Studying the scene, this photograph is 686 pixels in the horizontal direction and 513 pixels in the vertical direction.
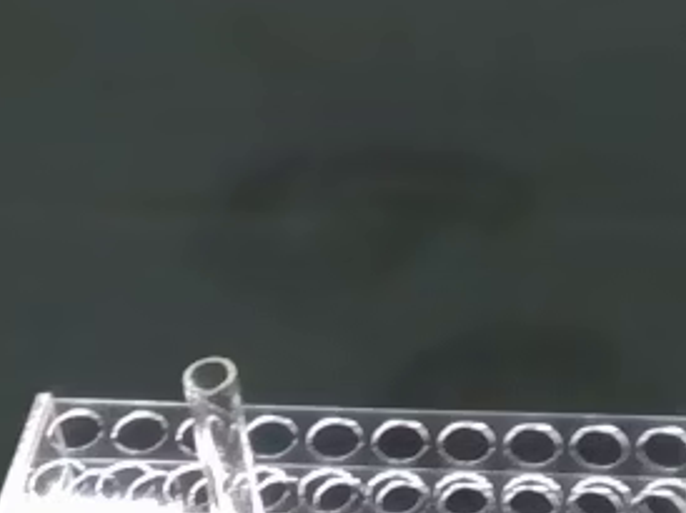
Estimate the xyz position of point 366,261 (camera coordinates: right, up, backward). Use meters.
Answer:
(0.011, -0.002, -0.731)

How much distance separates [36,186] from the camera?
788 millimetres

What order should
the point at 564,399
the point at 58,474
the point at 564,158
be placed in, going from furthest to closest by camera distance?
the point at 564,158, the point at 564,399, the point at 58,474

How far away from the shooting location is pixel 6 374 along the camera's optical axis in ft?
2.255

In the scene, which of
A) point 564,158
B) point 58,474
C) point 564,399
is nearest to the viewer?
point 58,474

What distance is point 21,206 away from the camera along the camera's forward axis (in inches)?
30.56

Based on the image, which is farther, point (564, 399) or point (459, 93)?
point (459, 93)

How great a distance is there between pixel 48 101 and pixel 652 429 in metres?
0.421

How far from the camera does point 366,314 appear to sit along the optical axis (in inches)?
27.68

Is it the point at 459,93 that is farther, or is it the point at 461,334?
the point at 459,93

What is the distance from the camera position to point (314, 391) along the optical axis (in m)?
0.669

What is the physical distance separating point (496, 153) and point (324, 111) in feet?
0.328

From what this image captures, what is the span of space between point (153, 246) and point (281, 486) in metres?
0.233

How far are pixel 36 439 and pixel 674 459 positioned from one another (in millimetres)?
232

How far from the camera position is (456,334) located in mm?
690

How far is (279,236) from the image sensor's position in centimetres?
74.9

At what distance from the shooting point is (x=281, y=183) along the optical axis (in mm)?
779

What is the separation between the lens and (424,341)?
68.8 centimetres

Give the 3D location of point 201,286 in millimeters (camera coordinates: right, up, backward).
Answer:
(-67, -14, -724)

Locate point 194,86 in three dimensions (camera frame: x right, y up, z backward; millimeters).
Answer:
(-82, 94, -847)

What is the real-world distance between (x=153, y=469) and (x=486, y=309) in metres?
0.198

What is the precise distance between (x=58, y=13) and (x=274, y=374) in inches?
13.12
